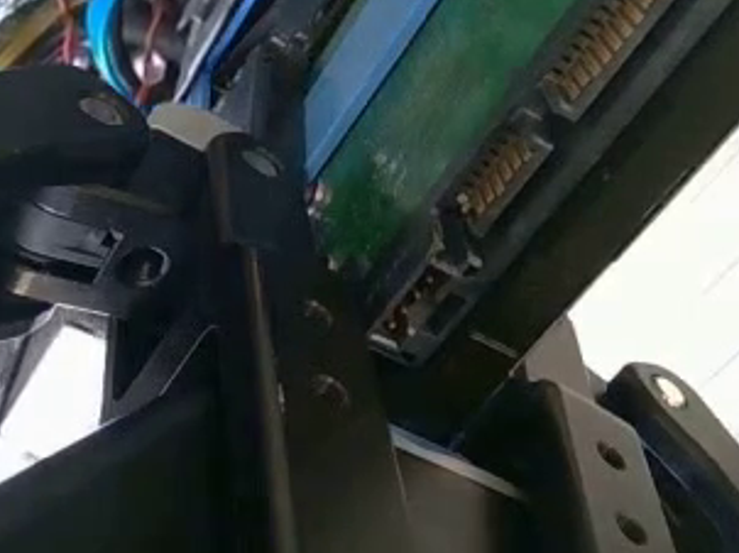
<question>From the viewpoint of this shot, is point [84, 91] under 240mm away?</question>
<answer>yes</answer>
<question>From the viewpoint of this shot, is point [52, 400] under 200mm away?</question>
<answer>no</answer>
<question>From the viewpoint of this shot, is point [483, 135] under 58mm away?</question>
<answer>no</answer>
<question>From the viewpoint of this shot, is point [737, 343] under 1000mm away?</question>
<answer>yes</answer>
